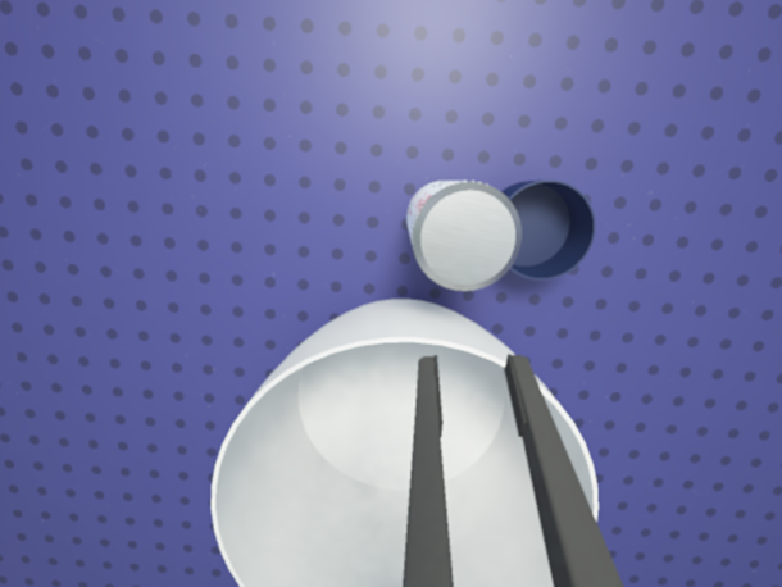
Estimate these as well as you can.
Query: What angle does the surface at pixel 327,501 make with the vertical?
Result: around 10 deg
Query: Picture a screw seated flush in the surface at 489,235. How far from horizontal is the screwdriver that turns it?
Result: around 90 deg
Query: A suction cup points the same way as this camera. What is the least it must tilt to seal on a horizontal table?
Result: around 14 deg
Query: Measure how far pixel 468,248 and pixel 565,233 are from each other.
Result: around 6 in
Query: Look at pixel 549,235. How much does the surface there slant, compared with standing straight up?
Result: around 90 deg
